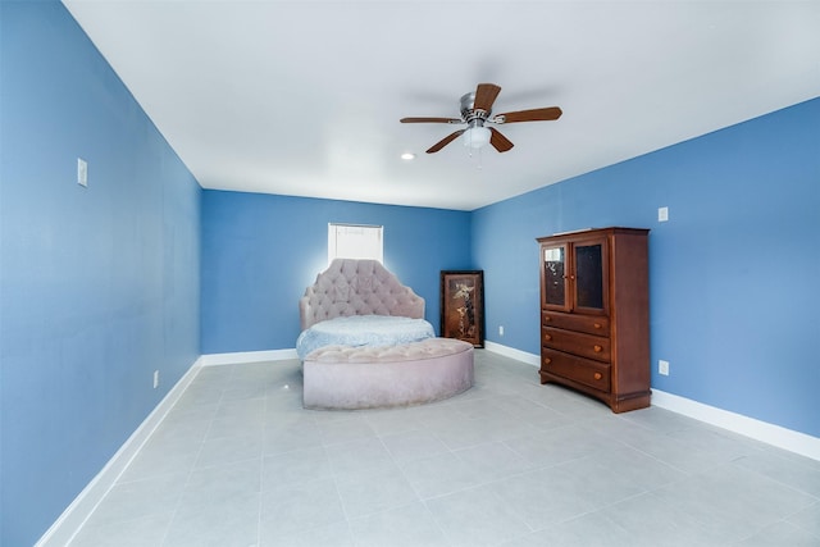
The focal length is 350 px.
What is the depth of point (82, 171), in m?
1.636
